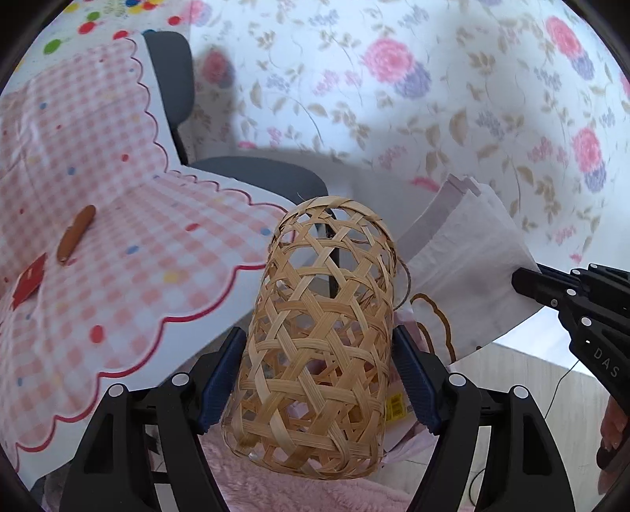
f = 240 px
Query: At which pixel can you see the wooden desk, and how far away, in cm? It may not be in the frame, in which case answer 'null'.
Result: null
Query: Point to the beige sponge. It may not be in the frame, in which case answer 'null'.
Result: null
